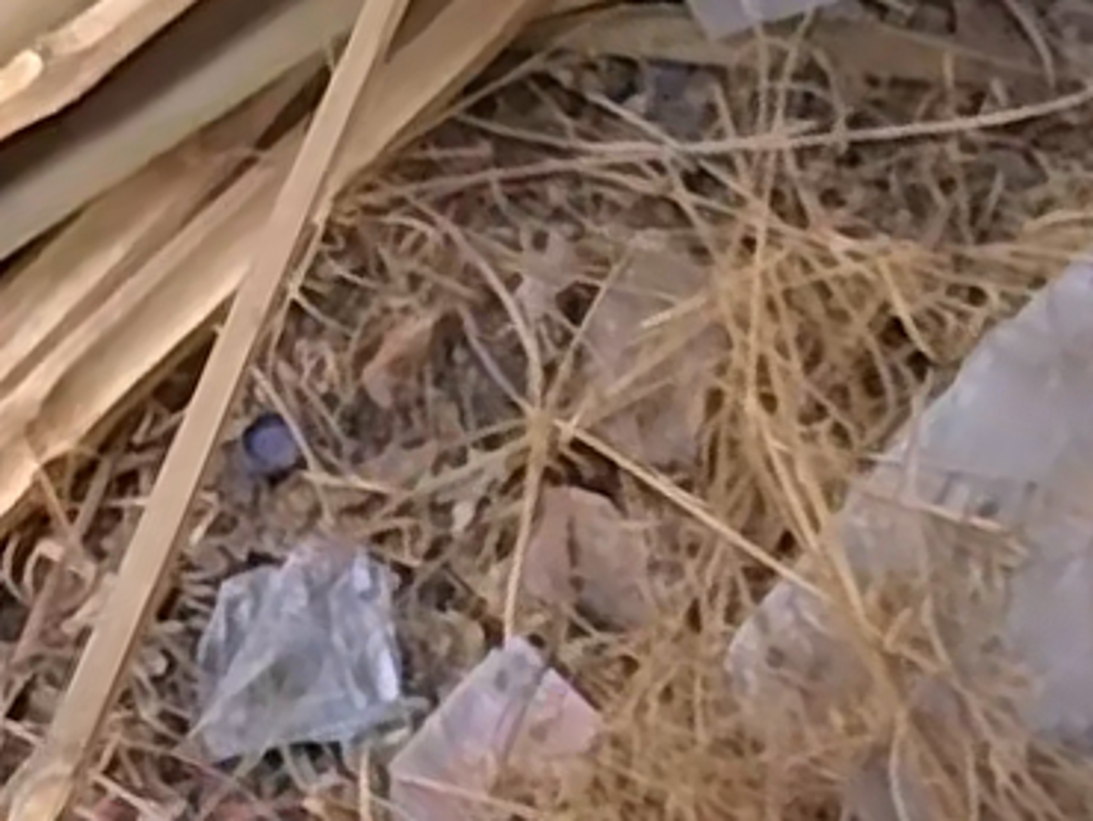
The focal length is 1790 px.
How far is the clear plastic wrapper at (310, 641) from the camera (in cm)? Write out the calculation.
Endpoints: (300, 546), (300, 748)
Real span ≈ 9.0 cm
Apparent span = 748 - 546 = 202 px
Distance = focal length × real span / apparent span = 1790 × 9.0 / 202 = 79.8 cm
